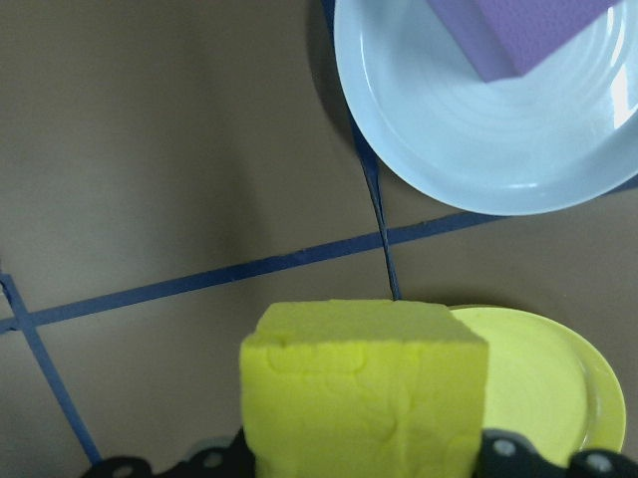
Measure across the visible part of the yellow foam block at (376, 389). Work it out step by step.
Physical span ≈ 5.8 cm
Edges: (242, 389), (483, 389)
Span in pixels = 483 - 242 = 241 px
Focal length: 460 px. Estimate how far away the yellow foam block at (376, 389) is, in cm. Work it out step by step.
Depth = focal length * physical span / span in pixels = 460 * 5.8 / 241 = 11.1 cm
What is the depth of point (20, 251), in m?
0.28
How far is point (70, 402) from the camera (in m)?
0.32
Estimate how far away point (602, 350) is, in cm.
29.2
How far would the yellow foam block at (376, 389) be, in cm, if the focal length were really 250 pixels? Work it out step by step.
Depth = focal length * physical span / span in pixels = 250 * 5.8 / 241 = 6.0 cm
